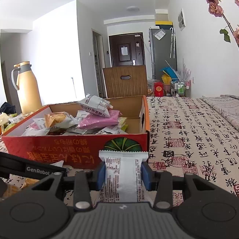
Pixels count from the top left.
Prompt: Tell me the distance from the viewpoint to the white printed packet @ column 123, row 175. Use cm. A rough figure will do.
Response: 12 cm.

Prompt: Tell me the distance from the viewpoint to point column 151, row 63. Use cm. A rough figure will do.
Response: 279 cm.

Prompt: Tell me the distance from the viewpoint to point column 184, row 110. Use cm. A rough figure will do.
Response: 44 cm.

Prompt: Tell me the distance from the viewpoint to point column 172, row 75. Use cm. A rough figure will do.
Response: 233 cm.

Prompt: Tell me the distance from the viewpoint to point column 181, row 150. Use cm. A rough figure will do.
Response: 24 cm.

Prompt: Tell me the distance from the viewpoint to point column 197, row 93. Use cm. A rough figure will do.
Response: 147 cm.

